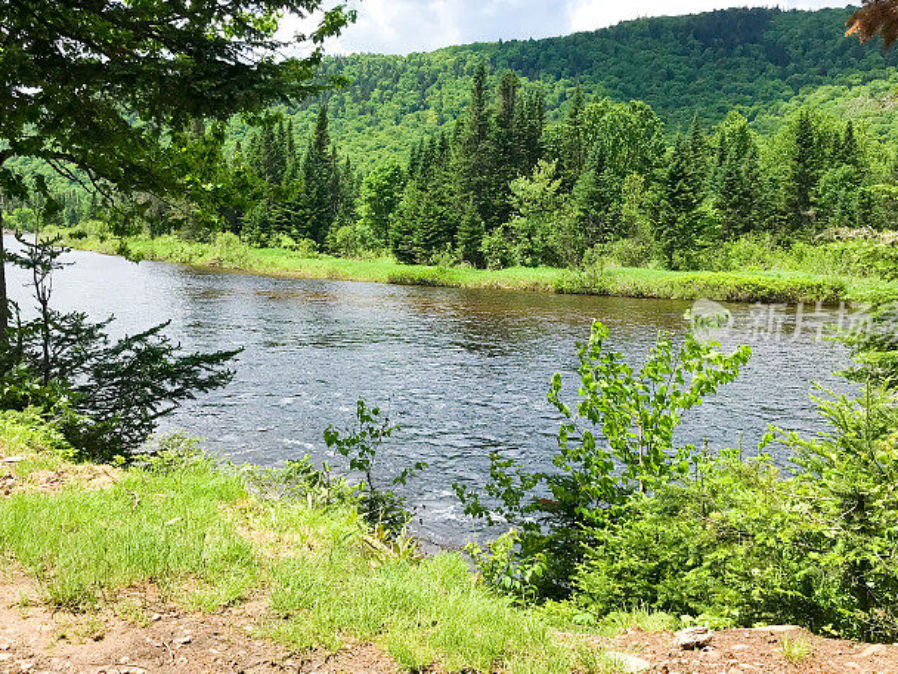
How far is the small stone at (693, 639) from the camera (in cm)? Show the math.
Edges: (674, 641), (712, 634)
Actual span ≈ 23.9 cm
Span in pixels = √((712 − 674)² + (641 − 634)²) = 39 px
Focal length ≈ 670 px
Distance from the camera = focal length × actual span ÷ span in pixels = 670 × 23.9 ÷ 39 = 410.6 cm
